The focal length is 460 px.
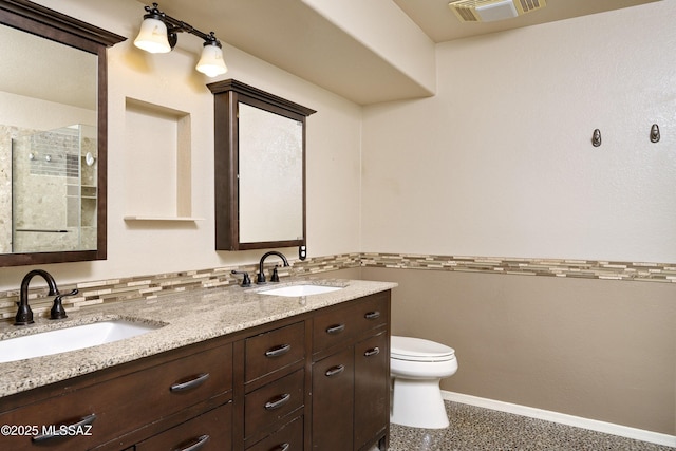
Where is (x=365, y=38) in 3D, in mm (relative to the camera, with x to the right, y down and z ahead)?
(145, -971, 2400)

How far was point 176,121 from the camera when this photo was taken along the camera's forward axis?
87.4 inches

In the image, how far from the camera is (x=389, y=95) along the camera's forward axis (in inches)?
131

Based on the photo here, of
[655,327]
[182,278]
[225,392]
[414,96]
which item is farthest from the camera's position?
[414,96]

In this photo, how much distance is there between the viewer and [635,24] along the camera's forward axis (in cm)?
267

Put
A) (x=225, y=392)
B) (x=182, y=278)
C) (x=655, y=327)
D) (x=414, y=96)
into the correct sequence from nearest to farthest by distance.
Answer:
(x=225, y=392) → (x=182, y=278) → (x=655, y=327) → (x=414, y=96)

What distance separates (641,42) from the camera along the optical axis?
2654 millimetres

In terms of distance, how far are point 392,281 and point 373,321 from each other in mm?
1104

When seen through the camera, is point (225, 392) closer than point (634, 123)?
Yes

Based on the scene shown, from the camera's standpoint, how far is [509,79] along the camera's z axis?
3043 mm

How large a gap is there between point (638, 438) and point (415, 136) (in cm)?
232

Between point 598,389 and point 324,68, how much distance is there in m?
2.52

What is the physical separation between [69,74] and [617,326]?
304 cm

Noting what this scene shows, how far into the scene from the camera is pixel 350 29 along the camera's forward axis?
2260 millimetres

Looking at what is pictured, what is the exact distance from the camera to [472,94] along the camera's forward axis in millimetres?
3168

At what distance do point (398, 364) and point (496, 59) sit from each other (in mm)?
2083

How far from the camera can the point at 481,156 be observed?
314 cm

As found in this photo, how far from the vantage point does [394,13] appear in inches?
106

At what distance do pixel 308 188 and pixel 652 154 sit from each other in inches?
79.8

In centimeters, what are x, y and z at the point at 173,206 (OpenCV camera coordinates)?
(-79, -9, 221)

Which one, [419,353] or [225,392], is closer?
[225,392]

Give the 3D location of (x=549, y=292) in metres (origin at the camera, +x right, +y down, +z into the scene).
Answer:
(1.33, 0.42, 2.91)

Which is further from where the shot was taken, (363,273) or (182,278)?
(363,273)
